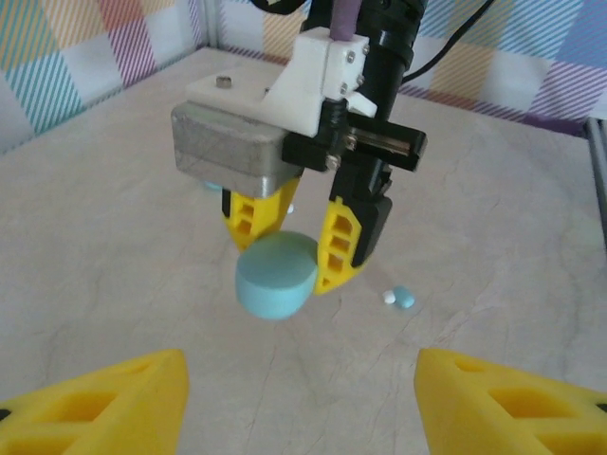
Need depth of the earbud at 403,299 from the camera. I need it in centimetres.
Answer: Roughly 33.4 centimetres.
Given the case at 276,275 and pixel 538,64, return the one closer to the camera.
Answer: The case at 276,275.
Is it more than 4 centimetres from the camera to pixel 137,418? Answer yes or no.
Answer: Yes.
